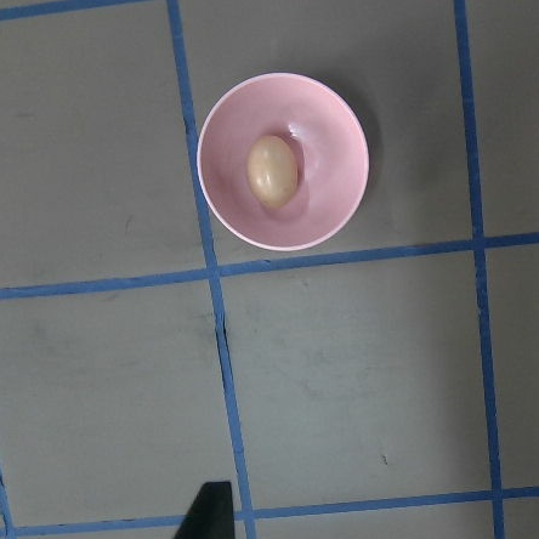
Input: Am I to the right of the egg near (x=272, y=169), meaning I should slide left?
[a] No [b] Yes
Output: b
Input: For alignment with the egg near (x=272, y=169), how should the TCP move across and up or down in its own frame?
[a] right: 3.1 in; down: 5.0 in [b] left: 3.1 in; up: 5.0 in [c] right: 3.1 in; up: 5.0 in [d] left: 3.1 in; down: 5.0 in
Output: b
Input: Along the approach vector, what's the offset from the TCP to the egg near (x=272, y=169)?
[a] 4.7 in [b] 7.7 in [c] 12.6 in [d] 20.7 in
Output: c
